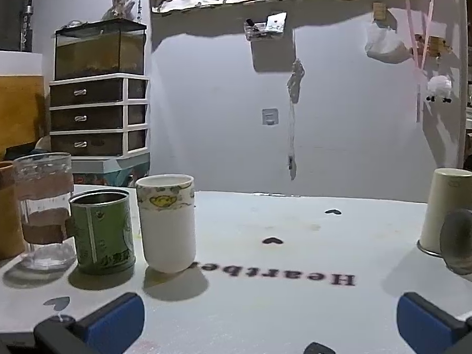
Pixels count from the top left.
### Pushing the white cup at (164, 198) leftward: does that bring it nearer the image centre?
A: no B: yes
A

### Which way, left or right, should you tell someone standing behind the camera and facing the same way to turn so the white cup is straight ahead?
A: right B: left
B

